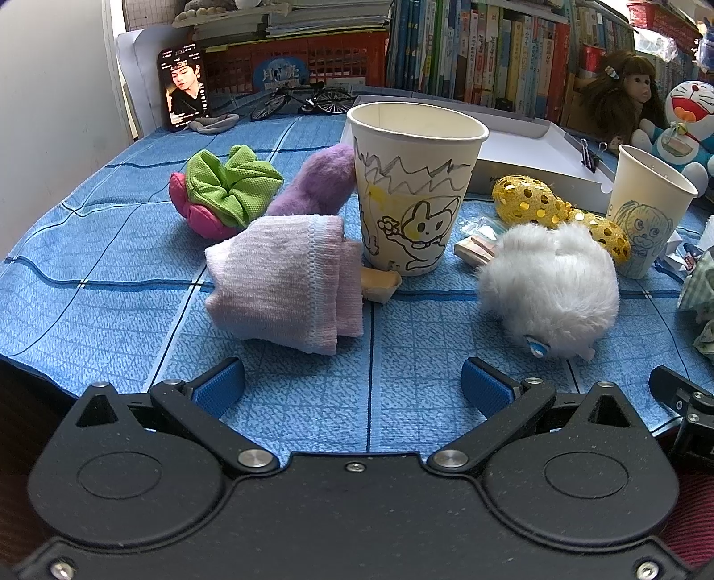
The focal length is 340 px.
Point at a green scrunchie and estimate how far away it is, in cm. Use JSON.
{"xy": [228, 183], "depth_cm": 22.3}
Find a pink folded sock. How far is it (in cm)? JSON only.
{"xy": [286, 286], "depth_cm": 14.5}
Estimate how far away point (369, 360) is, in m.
0.159
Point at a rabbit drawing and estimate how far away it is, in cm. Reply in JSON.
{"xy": [428, 226], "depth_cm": 17.6}
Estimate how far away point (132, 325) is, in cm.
17.2
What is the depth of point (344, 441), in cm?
12.9
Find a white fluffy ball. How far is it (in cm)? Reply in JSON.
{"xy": [549, 286], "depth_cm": 14.3}
